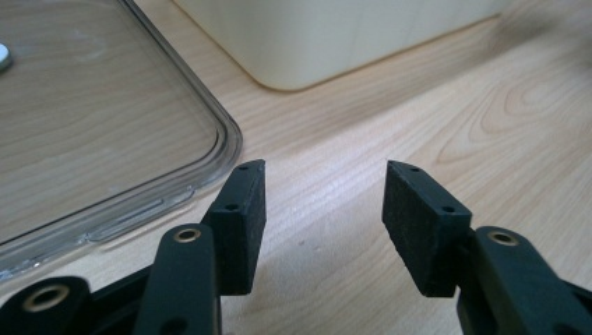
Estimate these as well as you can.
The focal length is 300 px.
pixel (532,126) camera distance: 0.186 meters.
estimated 3D distance, pixel (366,76) to pixel (532,126): 0.107 meters.
pixel (246,175) z-depth: 0.092 meters.
pixel (362,74) distance from lens: 0.207 meters.
